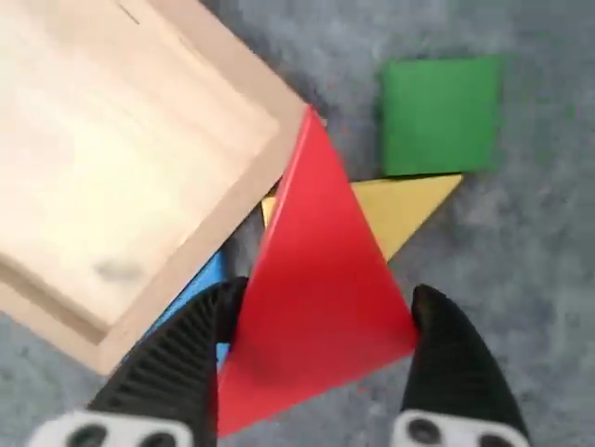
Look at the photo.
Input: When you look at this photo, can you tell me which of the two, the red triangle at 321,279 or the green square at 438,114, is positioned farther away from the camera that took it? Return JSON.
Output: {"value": "green square"}
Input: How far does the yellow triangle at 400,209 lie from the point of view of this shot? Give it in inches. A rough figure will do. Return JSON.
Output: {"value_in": 6}
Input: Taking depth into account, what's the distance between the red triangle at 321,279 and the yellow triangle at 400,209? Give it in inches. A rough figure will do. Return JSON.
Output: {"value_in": 2}
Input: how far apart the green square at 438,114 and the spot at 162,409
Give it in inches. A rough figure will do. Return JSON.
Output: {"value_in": 4}
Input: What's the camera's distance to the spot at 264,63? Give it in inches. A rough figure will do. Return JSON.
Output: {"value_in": 5}
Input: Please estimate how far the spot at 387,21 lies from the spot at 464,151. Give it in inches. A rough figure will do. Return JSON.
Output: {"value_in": 2}
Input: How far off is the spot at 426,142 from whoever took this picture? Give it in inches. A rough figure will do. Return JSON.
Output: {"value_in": 5}
